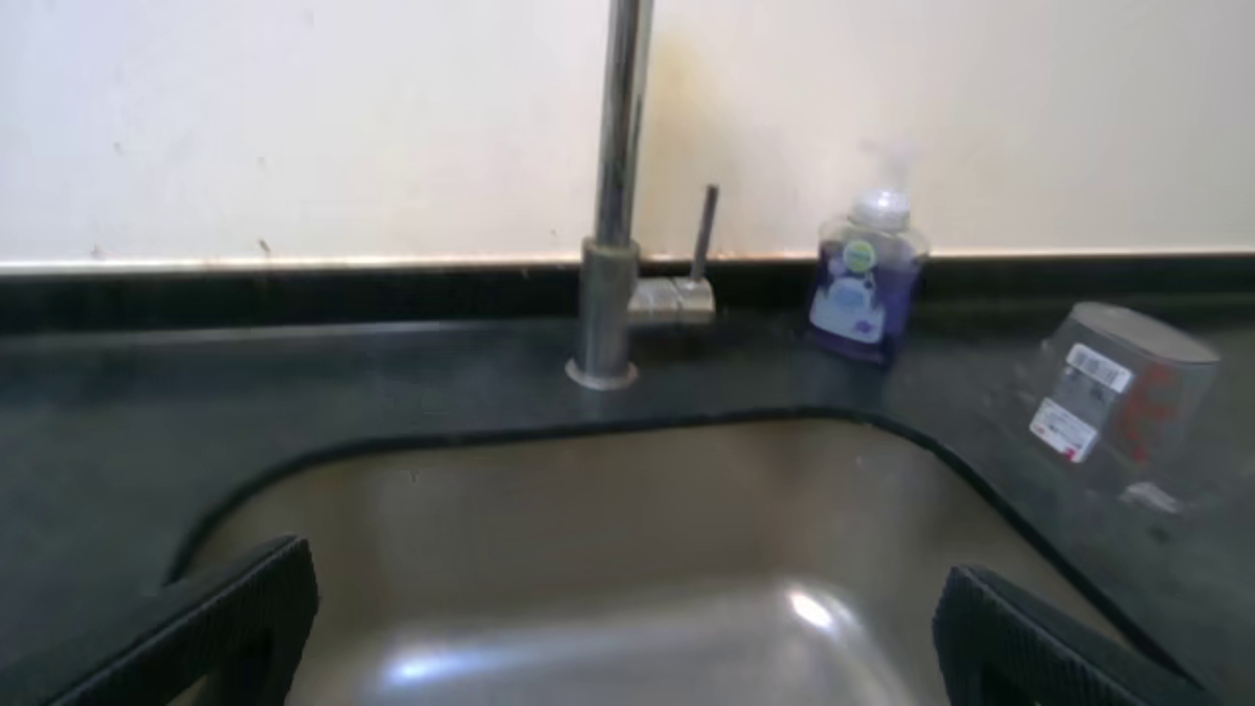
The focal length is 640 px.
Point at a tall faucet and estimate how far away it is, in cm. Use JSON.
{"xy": [618, 187], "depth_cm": 38.1}
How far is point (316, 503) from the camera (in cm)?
35.2
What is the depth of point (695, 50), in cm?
46.0
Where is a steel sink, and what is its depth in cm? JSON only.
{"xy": [587, 530], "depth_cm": 42.6}
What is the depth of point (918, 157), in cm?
54.2
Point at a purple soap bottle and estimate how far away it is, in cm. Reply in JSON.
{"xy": [861, 275], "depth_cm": 47.4}
